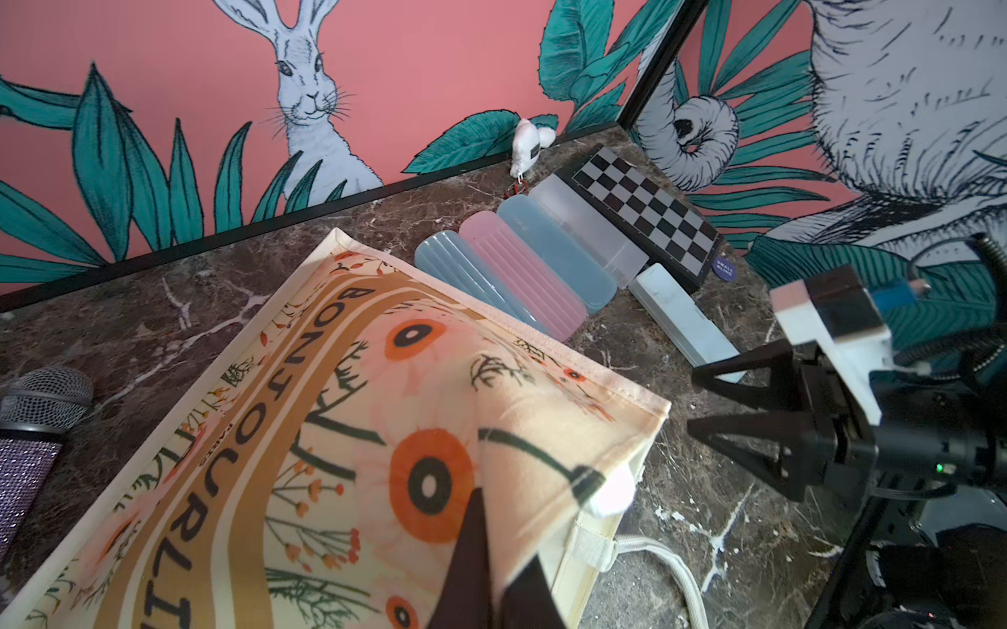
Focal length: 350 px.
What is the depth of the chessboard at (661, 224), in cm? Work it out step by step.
Actual span: about 27.8 cm
Edges: (587, 158), (709, 267)
Apparent span = sqrt((709 - 587)^2 + (267 - 158)^2) = 164 px
Distance = focal length * actual span / apparent span = 350 * 27.8 / 164 = 59.3 cm
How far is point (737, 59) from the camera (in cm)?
62.4
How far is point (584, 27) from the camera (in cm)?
56.3
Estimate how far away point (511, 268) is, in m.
0.507
